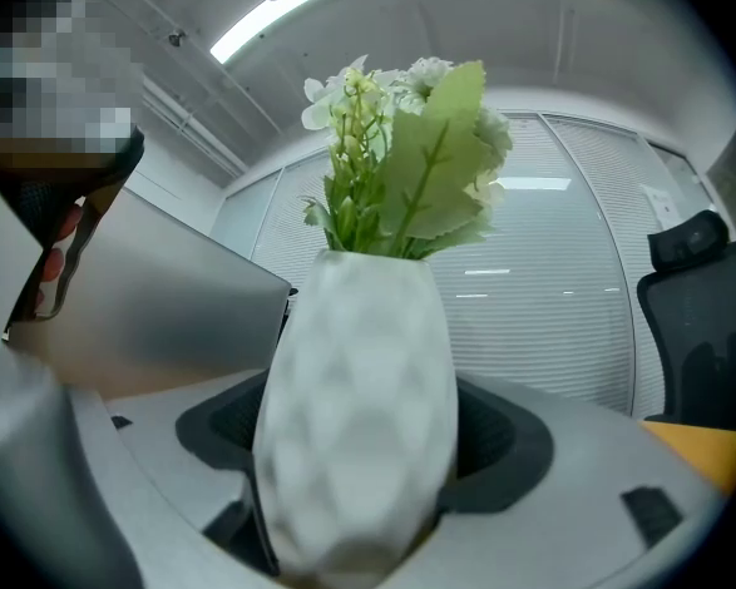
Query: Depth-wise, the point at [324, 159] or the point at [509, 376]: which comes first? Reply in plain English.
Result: The point at [509, 376] is nearer.
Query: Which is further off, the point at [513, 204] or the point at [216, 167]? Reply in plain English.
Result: The more distant is the point at [216, 167].
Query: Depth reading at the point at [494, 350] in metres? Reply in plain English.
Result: 0.60 metres or so.
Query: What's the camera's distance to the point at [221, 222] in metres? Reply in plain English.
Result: The camera is 1.64 metres from the point at [221, 222].
